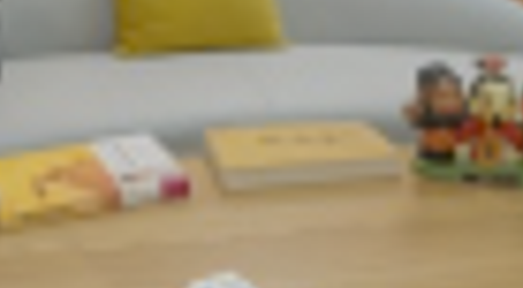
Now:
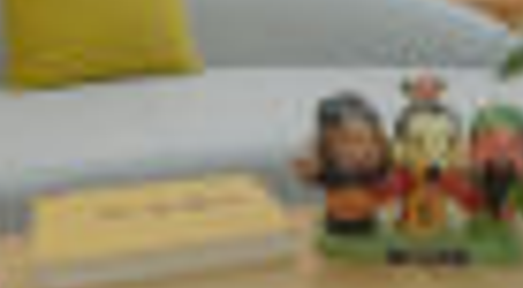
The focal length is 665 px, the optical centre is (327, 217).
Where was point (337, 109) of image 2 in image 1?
[431, 74]
